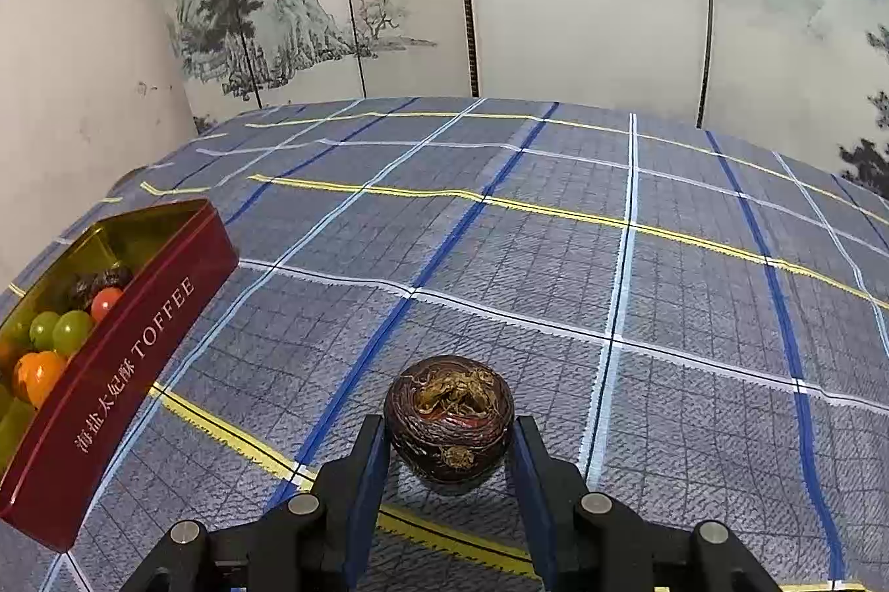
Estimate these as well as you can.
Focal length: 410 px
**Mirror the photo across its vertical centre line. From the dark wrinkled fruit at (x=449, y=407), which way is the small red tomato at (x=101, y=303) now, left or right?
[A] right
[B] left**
A

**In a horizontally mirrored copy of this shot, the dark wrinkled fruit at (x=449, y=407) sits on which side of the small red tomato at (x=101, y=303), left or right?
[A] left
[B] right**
A

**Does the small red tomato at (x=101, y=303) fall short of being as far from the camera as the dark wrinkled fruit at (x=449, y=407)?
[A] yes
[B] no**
B

